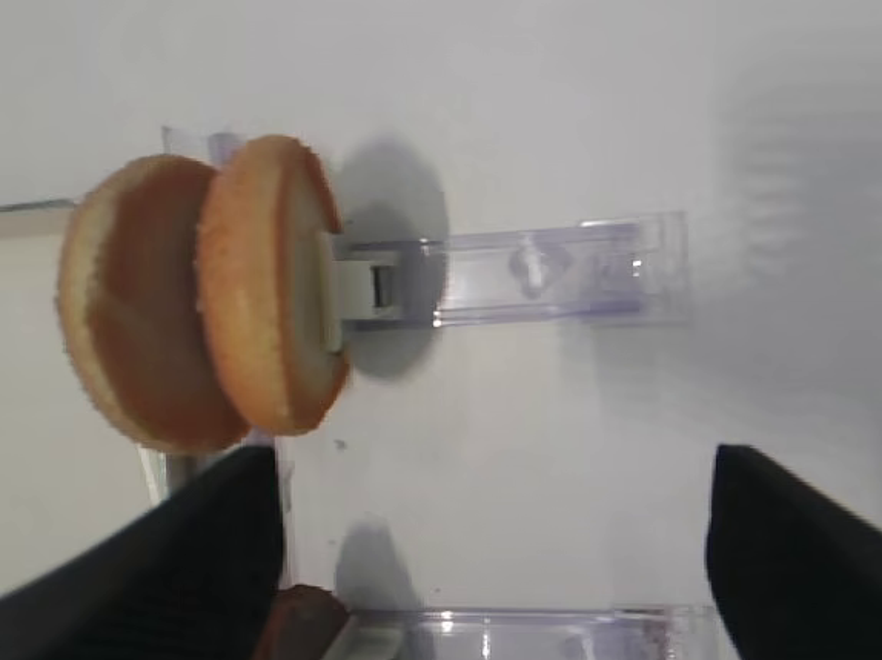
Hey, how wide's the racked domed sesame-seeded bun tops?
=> 39 millimeters.
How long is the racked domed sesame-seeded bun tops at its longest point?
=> 84 millimeters.
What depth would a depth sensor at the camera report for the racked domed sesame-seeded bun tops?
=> 195 millimeters.
